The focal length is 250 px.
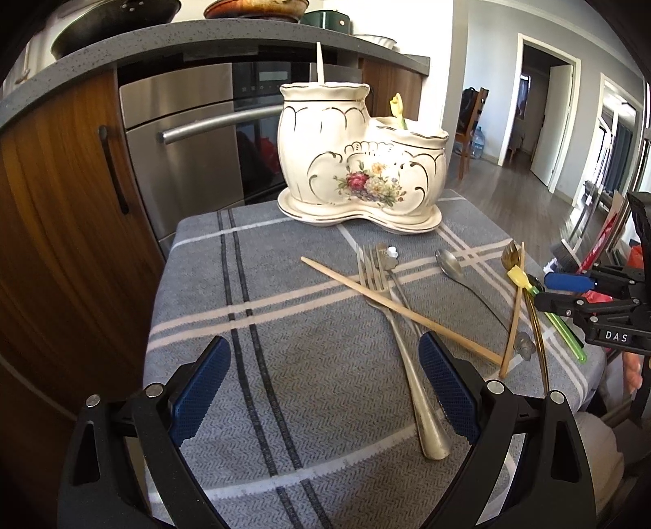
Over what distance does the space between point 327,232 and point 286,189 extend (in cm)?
7.7

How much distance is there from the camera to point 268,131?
44.5 centimetres

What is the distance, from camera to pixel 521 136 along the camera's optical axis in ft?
10.44

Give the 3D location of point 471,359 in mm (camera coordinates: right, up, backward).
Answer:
(108, -67, -154)

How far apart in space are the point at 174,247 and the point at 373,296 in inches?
8.53

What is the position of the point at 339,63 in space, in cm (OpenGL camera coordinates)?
(4.1, 59.0, -54.0)

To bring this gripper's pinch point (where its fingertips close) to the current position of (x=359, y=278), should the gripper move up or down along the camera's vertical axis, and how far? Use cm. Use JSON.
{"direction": "up", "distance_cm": 2.7}

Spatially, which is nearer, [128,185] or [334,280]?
[334,280]

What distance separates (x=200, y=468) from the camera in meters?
0.10

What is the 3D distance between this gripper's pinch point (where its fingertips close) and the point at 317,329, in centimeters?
4.7

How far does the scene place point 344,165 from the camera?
20.7 centimetres

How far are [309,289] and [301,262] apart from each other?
0.03 m

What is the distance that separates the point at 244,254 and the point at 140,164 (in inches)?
10.40

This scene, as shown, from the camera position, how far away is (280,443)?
11.5 centimetres

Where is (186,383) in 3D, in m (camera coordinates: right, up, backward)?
(-0.048, -0.039, -0.070)

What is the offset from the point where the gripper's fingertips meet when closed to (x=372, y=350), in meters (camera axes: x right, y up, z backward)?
(0.033, -0.021, -0.033)

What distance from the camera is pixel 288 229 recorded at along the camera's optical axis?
266mm

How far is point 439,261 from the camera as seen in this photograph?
224mm

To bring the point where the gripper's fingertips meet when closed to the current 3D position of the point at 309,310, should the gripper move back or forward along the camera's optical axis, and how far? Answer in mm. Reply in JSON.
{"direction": "forward", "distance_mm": 58}

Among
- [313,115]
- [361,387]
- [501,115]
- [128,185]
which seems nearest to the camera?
[361,387]

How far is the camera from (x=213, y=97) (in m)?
0.32

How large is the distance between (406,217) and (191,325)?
21.9cm

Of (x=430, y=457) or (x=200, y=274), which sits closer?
(x=430, y=457)

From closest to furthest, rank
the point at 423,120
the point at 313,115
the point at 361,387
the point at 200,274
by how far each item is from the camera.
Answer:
the point at 361,387
the point at 313,115
the point at 200,274
the point at 423,120

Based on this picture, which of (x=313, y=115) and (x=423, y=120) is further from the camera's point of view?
(x=423, y=120)

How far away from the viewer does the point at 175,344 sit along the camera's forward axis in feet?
0.51

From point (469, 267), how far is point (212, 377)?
9.73 inches
